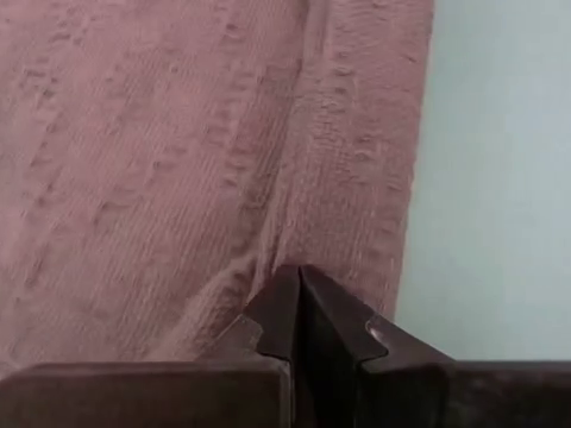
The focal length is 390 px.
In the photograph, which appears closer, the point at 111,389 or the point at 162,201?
the point at 111,389

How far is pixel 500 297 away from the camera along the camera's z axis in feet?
0.38

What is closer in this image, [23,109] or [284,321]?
[284,321]

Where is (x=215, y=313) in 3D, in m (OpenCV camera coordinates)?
(-0.021, 0.029, 0.112)

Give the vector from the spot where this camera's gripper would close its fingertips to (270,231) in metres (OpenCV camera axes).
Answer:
(-0.007, -0.015, 0.007)

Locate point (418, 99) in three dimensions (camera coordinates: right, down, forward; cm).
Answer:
(4.2, -3.7, 12.6)

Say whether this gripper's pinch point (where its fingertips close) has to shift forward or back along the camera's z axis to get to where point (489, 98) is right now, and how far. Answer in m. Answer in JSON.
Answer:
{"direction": "forward", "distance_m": 0.028}

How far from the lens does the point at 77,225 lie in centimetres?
12.0

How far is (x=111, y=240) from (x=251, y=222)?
0.04 meters

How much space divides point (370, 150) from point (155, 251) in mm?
74

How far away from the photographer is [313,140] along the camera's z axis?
0.394ft

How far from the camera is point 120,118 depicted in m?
0.13

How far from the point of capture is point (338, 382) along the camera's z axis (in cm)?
6.9

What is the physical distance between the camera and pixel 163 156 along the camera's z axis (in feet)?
0.42

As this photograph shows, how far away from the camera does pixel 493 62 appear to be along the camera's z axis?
14.3cm

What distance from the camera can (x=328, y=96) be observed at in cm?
12.4

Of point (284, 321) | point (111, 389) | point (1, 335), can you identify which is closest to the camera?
point (111, 389)

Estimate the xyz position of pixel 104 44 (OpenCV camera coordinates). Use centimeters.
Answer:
(-6.8, -6.3, 13.9)

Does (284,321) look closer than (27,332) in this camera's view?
Yes

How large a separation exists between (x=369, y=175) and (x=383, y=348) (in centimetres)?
6.6

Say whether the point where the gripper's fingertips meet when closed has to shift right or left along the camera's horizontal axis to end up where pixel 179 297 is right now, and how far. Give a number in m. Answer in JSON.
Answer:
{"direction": "left", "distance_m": 0.035}

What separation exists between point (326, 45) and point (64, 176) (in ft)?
0.32

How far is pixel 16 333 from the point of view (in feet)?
0.36

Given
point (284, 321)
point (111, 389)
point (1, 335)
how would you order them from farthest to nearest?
point (1, 335), point (284, 321), point (111, 389)

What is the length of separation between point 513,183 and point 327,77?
0.07 metres

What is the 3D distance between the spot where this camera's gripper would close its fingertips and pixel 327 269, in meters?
0.01

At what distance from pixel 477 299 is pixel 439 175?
40mm
